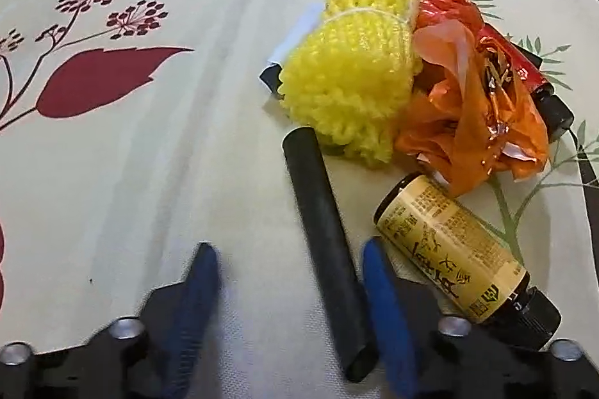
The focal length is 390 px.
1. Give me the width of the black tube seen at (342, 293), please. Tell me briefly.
The breadth of the black tube seen at (342, 293) is about 1.3cm.
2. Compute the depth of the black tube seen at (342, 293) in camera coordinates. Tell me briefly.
Measured from the camera, the black tube seen at (342, 293) is 11.3cm away.
